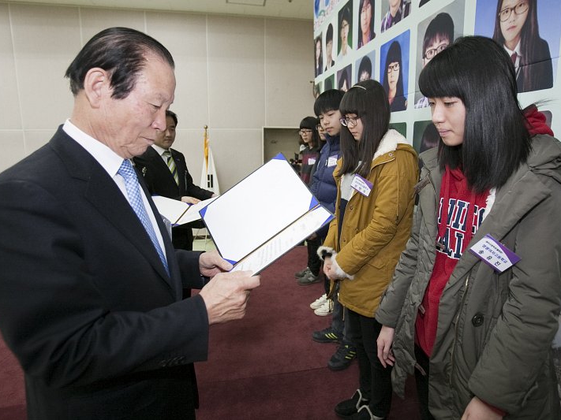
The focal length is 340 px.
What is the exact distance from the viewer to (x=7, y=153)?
220 inches

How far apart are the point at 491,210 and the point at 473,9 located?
43.5 inches

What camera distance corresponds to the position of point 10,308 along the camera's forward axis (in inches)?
22.8

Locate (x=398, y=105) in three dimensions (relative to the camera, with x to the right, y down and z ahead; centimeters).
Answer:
(78, -68, 220)

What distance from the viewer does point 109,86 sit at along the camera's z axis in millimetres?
745

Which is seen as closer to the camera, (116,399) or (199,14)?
(116,399)

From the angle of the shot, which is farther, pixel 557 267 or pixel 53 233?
pixel 557 267

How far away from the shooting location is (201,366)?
2.29 metres

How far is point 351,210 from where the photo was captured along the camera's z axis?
166cm

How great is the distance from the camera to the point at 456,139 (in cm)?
96

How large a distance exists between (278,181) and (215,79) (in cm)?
547

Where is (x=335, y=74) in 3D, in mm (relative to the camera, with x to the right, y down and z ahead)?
(551, -1353, 3357)

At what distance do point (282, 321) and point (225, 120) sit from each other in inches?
167

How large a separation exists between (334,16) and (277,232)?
9.98 ft

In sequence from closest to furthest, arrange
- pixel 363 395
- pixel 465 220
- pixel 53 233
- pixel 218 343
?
pixel 53 233 < pixel 465 220 < pixel 363 395 < pixel 218 343

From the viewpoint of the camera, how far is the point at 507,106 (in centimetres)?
85

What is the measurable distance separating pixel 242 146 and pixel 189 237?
392cm

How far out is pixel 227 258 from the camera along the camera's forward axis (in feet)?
3.42

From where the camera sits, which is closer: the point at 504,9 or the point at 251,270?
the point at 251,270

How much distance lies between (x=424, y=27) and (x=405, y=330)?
5.27 feet

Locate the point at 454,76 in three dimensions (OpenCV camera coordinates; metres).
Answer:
(0.47, -0.36, 0.90)

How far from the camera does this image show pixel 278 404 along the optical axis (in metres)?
1.93

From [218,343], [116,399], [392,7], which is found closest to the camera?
[116,399]
